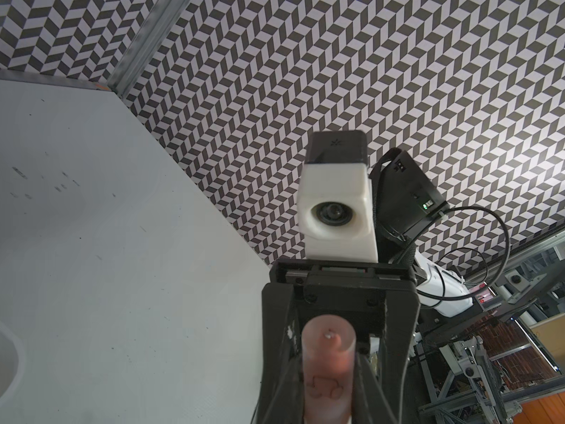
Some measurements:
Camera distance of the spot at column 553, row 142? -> Somewhere near 489mm.
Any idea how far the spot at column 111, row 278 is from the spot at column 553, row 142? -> Best guess: 964mm.
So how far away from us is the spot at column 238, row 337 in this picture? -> Around 537mm.
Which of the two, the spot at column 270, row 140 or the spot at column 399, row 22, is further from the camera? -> The spot at column 270, row 140 is the more distant one.
